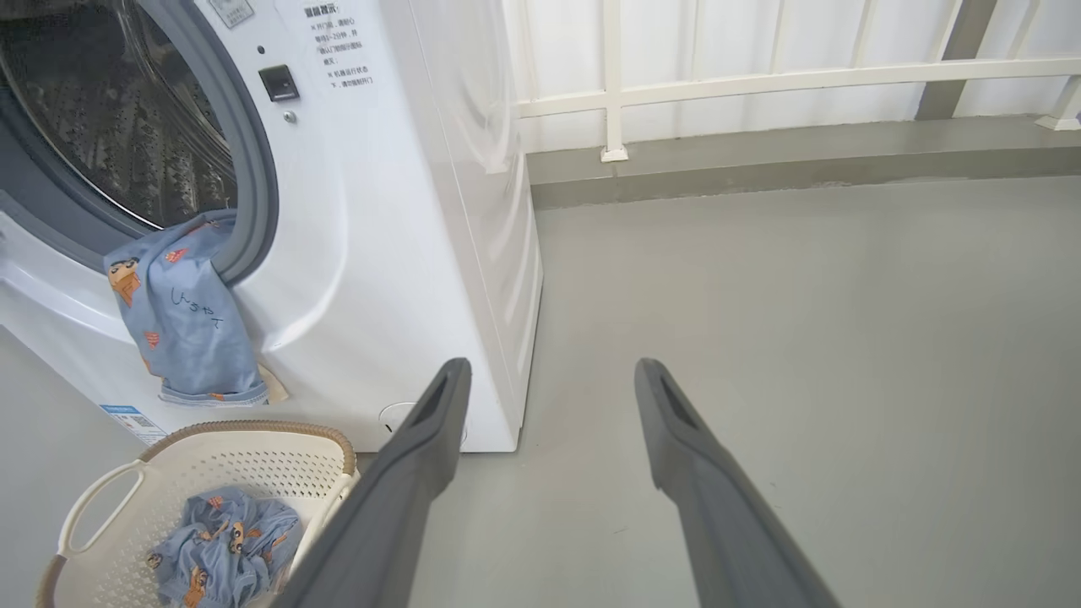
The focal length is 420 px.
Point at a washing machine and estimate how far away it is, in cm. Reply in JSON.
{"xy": [306, 112], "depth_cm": 28.6}
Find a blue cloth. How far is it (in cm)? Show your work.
Location: (174, 298)
Opposite edges: (168, 228), (199, 405)
Size in pixels = sqrt((199 - 168)^2 + (405 - 228)^2) = 180 px
True size ≈ 18.0 cm
Distance from the camera = focal length * true size / size in pixels = 420 * 18.0 / 180 = 42.0 cm
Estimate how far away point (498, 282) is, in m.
0.461
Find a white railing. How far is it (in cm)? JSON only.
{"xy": [610, 100], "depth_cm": 98.5}
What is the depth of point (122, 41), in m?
0.520
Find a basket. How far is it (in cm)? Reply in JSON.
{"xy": [287, 461], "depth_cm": 49.5}
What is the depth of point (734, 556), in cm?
5.9
